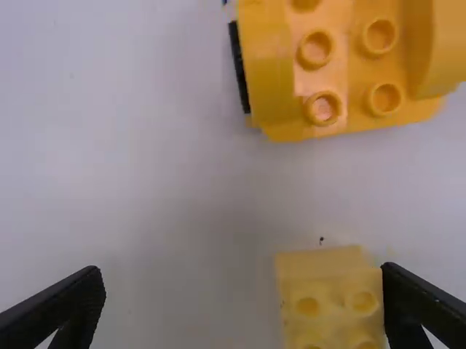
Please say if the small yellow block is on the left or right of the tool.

Right.

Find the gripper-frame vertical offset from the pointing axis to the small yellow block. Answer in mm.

8 millimetres up.

